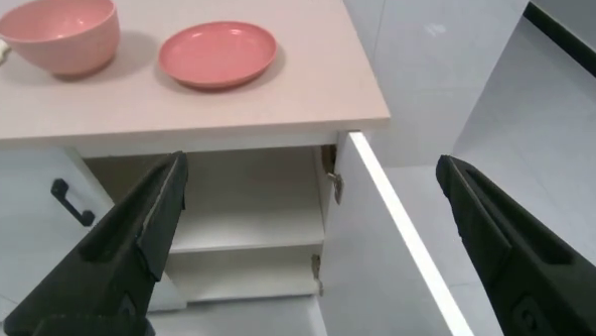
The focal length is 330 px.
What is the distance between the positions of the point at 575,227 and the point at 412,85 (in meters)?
0.788

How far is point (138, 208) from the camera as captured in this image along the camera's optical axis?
0.301ft

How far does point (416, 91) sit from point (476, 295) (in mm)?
682

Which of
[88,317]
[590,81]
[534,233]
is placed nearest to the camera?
[88,317]

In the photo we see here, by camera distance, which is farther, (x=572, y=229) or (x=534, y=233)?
(x=572, y=229)

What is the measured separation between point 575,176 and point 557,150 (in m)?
0.131

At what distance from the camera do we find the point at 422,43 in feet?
3.317

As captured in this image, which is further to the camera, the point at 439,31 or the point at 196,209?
the point at 439,31

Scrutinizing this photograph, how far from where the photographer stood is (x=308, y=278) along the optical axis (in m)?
0.926

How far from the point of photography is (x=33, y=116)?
401mm

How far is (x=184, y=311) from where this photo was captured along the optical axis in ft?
3.256

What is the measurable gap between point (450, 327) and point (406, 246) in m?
0.080

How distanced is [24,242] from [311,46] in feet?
2.121

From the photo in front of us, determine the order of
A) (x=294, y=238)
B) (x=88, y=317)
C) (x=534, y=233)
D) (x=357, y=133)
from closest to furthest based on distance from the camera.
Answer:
(x=88, y=317) → (x=534, y=233) → (x=357, y=133) → (x=294, y=238)

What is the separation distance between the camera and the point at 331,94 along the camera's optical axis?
1.464 feet

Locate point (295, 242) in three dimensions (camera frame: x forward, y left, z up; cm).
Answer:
(70.9, 0.6, -16.0)

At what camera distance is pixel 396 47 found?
1013 millimetres

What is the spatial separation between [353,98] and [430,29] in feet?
2.275

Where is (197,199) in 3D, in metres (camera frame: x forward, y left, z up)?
(0.773, 0.237, -0.073)

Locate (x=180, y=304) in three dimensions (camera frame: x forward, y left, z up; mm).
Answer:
(932, 337, -389)

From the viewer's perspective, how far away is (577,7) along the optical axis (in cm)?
173.4

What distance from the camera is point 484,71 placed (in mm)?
1108

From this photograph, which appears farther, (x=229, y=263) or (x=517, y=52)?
(x=517, y=52)
